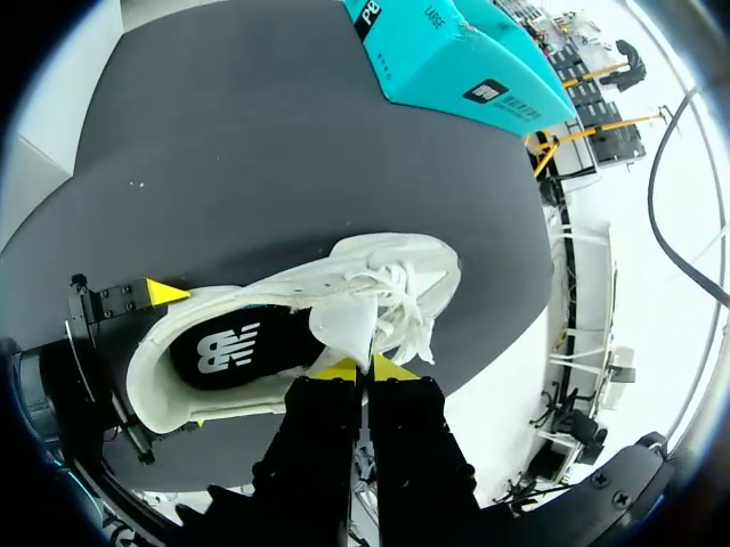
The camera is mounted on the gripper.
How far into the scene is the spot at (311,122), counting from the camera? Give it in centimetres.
Around 21.9 centimetres.
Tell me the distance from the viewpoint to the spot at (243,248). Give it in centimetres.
Around 19.3 centimetres.
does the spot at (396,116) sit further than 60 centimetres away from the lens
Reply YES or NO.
NO.
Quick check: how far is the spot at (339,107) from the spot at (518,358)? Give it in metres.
Around 2.154 metres.
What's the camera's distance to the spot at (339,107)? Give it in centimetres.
Around 23.2 centimetres.
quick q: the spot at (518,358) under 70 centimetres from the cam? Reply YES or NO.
NO.
